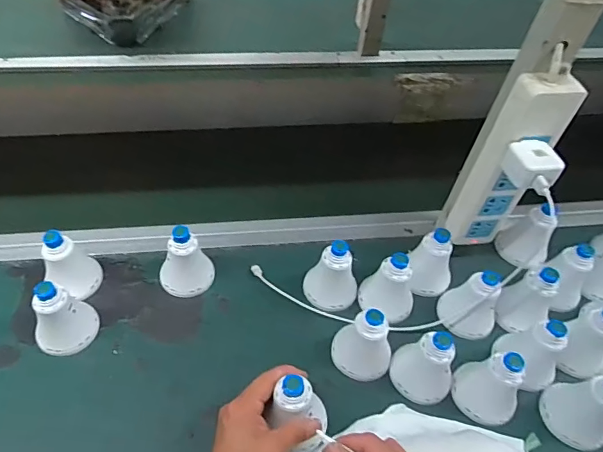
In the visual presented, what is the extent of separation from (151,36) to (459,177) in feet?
2.312

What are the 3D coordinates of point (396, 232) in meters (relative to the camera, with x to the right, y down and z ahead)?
(0.132, 0.009, 0.647)

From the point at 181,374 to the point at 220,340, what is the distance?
0.057 metres

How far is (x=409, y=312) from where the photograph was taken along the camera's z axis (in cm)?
56.7

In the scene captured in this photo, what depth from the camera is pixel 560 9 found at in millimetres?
415

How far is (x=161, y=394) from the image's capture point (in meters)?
0.469

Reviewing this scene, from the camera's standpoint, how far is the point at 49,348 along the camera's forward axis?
1.577ft

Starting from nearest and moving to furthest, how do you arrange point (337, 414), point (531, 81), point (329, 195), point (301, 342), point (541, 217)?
1. point (531, 81)
2. point (337, 414)
3. point (301, 342)
4. point (541, 217)
5. point (329, 195)

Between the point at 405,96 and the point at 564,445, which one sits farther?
the point at 405,96

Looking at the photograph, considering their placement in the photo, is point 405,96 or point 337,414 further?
point 405,96

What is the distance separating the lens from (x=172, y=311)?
0.529m

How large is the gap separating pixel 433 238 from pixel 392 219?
0.433 ft

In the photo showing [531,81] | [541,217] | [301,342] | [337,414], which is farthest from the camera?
[541,217]

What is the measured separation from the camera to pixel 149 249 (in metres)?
0.598

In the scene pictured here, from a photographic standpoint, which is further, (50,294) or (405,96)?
(405,96)

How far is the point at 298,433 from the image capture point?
1.299 ft

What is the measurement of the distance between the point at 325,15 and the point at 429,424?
0.915 metres

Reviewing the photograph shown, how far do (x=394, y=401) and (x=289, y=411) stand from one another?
13.8 cm

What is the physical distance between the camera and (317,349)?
0.524 meters

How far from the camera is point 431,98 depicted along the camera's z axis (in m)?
0.794

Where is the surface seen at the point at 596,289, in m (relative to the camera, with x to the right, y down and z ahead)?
(0.367, 0.080, 0.593)

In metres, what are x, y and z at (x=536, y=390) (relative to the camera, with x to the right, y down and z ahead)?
(0.254, 0.179, 0.511)

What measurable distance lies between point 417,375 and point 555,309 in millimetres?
228
